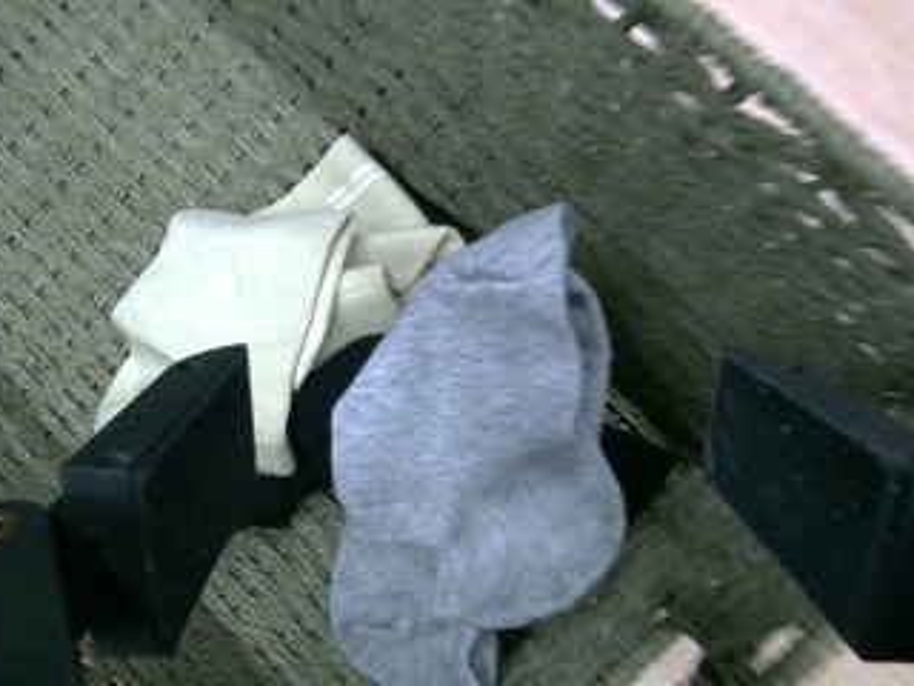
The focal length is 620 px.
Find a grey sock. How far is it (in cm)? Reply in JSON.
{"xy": [478, 493], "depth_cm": 18.8}
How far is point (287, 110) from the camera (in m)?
0.248
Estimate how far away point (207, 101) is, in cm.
25.2
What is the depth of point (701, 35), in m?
0.122
